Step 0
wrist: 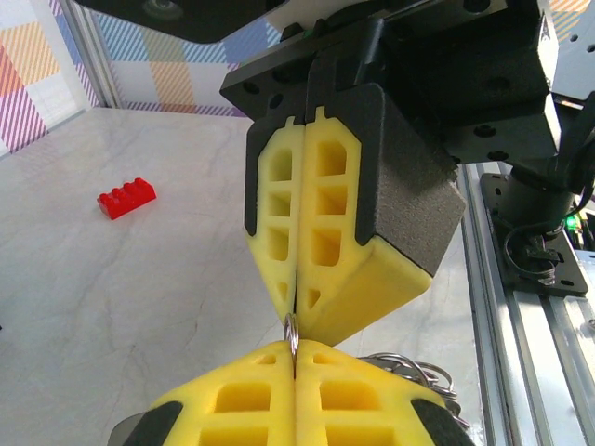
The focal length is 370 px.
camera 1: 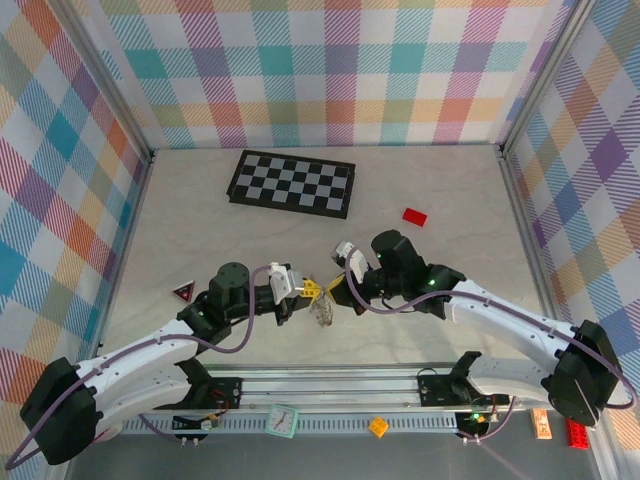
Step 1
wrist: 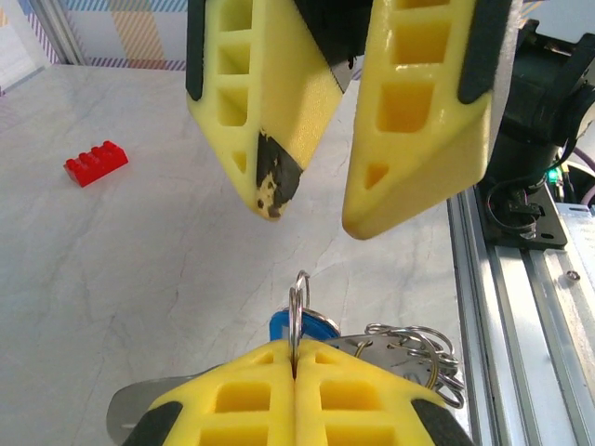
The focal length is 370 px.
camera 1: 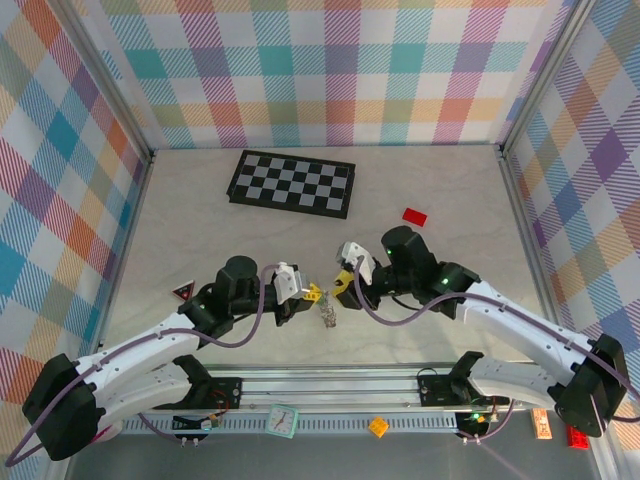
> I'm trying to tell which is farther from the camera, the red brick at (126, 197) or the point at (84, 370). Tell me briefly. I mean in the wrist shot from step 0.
The red brick at (126, 197) is deeper.
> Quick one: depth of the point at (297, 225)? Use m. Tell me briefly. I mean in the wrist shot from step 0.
Estimated at 0.10 m.
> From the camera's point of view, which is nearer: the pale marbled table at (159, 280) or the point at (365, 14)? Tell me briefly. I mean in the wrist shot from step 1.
The point at (365, 14) is closer to the camera.
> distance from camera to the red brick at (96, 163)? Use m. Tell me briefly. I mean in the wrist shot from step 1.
0.43 m or so.
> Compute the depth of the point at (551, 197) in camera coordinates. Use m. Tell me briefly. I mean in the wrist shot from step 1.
The depth is 0.39 m.
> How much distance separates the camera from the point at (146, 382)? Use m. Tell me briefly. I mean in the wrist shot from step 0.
That's 0.29 m.
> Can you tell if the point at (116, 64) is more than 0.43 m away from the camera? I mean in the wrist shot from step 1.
yep
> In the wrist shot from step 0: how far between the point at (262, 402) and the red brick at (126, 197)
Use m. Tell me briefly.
My estimate is 0.44 m.
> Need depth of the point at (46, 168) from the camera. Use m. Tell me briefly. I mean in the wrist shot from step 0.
It's 0.57 m away.
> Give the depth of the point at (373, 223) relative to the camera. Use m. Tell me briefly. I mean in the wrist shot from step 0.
Estimated at 0.09 m.
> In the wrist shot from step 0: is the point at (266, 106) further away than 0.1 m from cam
yep
